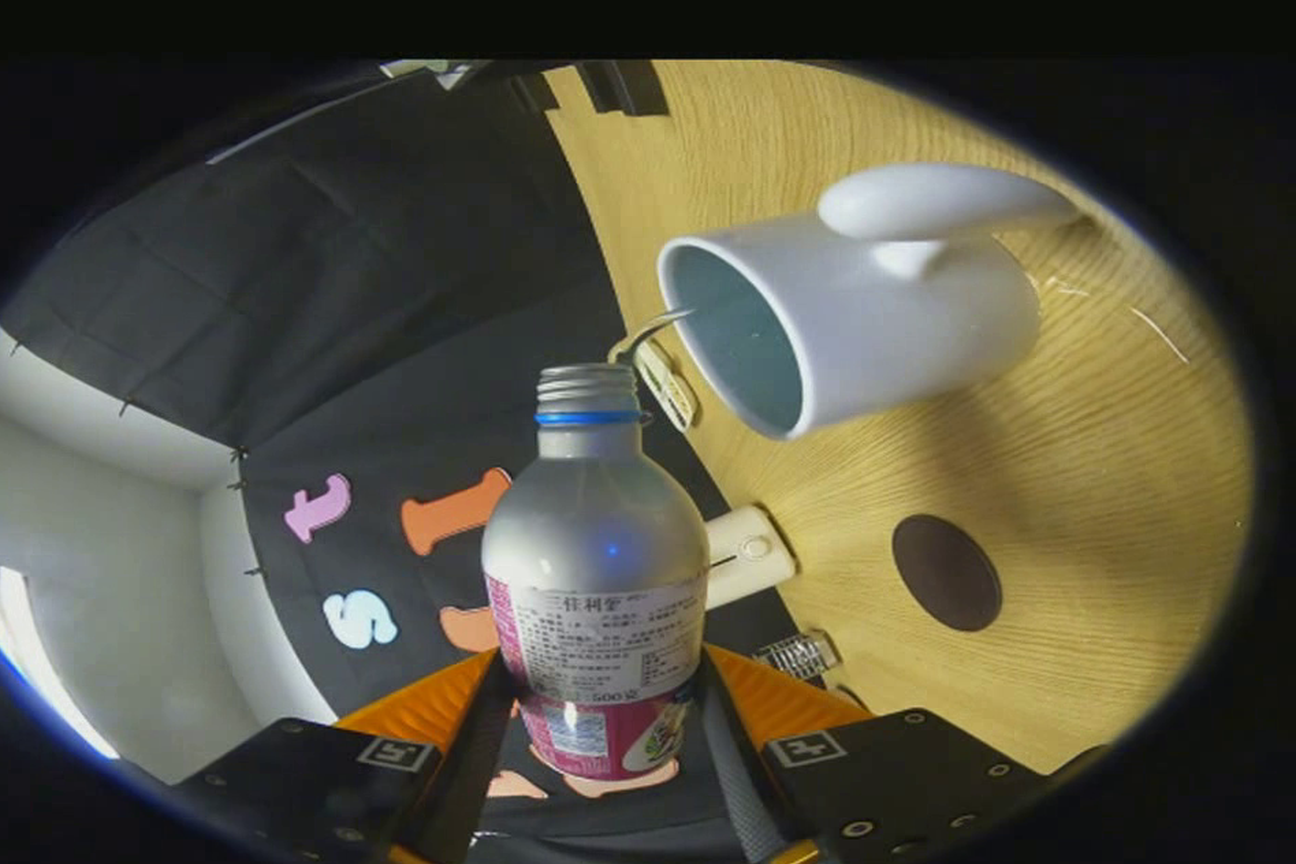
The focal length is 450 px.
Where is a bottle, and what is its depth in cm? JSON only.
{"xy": [598, 544], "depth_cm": 9.8}
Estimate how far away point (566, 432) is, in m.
0.107
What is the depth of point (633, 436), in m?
0.112
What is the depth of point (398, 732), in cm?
8.6
